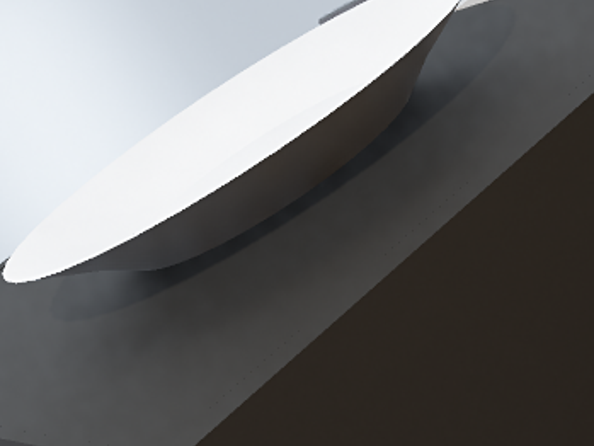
Please estimate how far point [513, 281] lies from point [402, 445]. Report lengths in cm. Answer in a sentence.
It's about 5 cm.

Compared to point [324, 218], how much farther from the lens is the plate seen at [245, 137] in cm? Tell me briefly.
Roughly 15 cm.

How far is point [502, 99] from me, looking through this camera in cm? Tell me briefly.
Maybe 42 cm.

Where along the depth axis is point [273, 354], counting from the camera in cm? Tell me briefly.
Around 34 cm.

